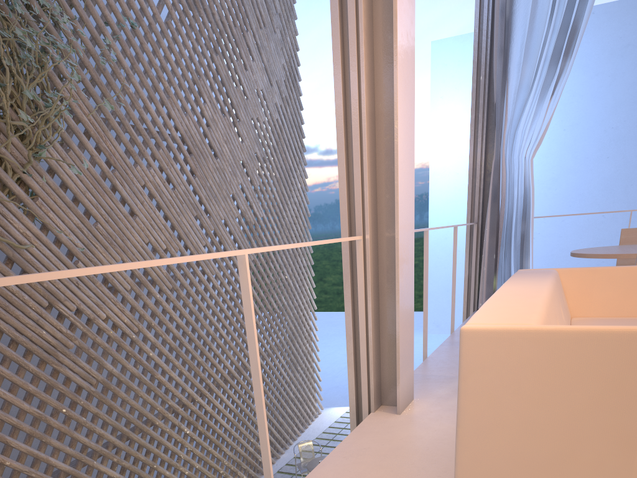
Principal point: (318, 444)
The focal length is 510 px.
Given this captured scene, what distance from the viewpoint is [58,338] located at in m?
2.25

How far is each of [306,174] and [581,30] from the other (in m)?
2.89

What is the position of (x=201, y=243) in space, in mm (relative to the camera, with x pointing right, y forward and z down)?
(-747, 3278, -1292)

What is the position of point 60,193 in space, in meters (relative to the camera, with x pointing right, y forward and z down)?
(-1.11, 2.20, -1.08)

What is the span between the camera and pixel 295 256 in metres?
4.81

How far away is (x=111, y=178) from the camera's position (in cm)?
249

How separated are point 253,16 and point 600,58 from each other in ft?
19.3

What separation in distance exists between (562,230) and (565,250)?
305 millimetres

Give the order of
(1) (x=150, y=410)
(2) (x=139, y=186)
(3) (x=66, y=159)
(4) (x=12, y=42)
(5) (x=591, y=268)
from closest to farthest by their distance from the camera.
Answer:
1. (5) (x=591, y=268)
2. (4) (x=12, y=42)
3. (3) (x=66, y=159)
4. (2) (x=139, y=186)
5. (1) (x=150, y=410)

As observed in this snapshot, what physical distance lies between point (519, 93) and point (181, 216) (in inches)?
75.8

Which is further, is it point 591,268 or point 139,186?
point 139,186

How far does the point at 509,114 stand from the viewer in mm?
2648

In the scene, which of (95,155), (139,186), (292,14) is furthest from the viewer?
(292,14)

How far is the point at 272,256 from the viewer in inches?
169

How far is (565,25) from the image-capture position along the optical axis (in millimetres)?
2397

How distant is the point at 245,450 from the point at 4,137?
8.62 feet

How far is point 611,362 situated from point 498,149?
7.90ft

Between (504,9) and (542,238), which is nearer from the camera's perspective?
(504,9)

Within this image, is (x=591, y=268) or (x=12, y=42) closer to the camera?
(x=591, y=268)

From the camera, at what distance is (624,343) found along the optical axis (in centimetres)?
74

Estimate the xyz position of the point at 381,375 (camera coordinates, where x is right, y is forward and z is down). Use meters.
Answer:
(0.19, 1.53, -0.21)

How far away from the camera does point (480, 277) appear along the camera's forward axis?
9.96 ft

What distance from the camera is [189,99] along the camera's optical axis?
306 cm
